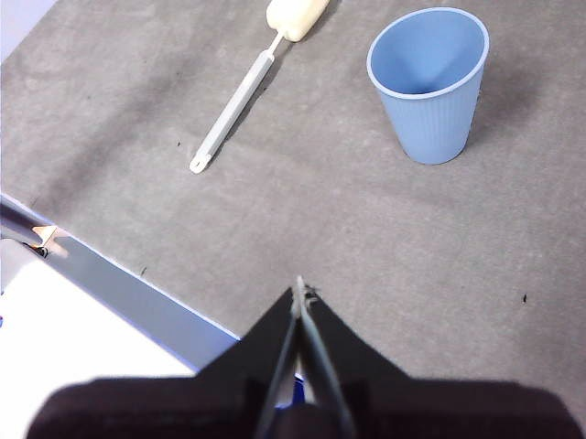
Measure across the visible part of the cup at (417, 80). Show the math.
True size ≈ 8.2 cm
Edge pixels: (367, 69), (478, 95)
Size in the image = √((478 − 367)² + (95 − 69)²) = 114 px
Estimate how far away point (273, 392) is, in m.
0.082
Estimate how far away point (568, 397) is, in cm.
26.8
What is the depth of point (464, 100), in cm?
29.3
